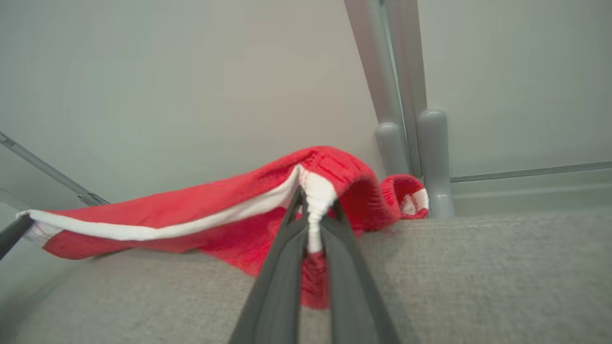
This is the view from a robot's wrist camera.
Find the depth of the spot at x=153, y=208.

~0.176 metres

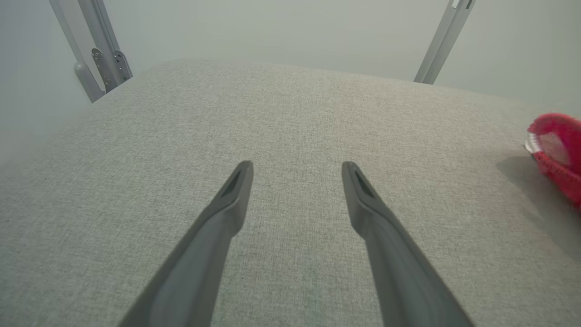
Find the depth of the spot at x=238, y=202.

~0.085 metres

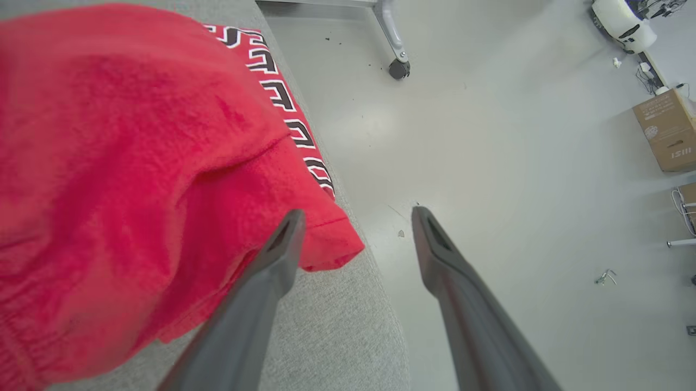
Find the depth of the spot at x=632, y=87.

~1.872 metres

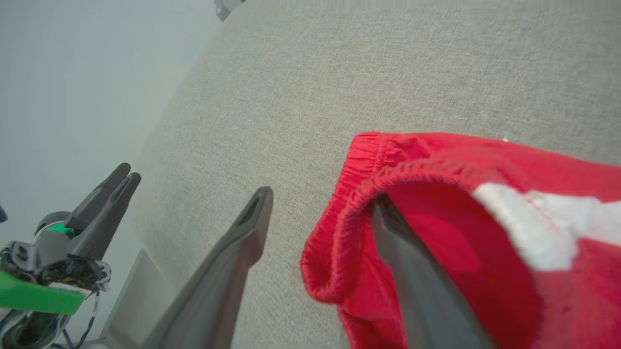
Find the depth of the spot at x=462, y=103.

~0.173 metres

